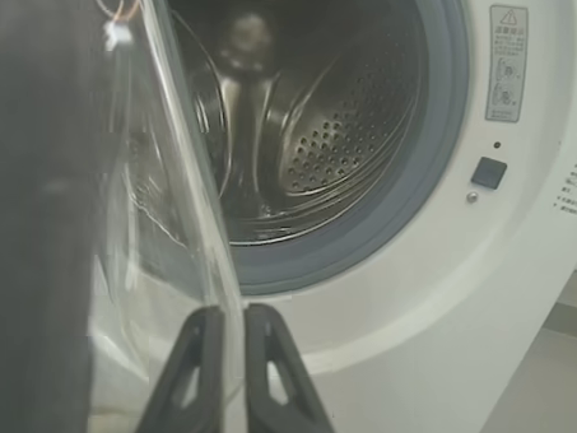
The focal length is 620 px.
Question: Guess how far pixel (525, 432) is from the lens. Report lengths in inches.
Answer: about 41.2 in

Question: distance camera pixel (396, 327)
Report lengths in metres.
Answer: about 0.541 m

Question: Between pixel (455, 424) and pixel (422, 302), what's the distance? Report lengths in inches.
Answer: about 5.1 in

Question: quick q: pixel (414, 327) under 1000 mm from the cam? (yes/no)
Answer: yes

